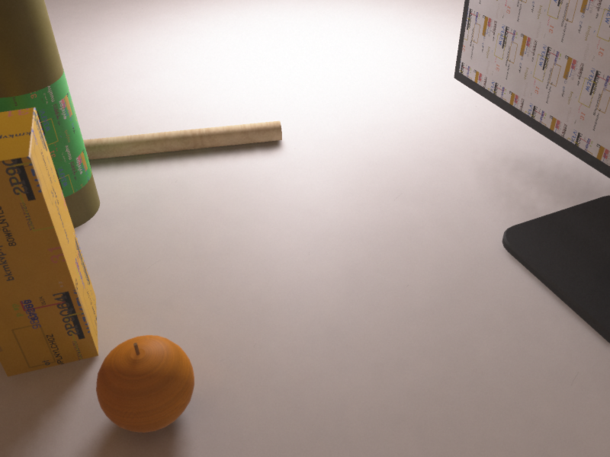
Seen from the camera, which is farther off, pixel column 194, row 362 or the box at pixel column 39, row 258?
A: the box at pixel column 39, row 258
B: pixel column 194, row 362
B
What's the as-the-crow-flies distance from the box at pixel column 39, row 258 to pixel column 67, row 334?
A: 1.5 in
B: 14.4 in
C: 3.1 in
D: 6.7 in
C
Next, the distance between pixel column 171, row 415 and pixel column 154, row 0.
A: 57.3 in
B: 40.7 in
B
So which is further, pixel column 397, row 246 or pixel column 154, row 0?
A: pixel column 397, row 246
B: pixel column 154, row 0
B
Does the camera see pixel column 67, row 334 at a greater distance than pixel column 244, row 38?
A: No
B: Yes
A
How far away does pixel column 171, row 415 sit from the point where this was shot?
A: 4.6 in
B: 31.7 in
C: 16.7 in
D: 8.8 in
C
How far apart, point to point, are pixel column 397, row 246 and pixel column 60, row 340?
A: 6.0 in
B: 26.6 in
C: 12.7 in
C
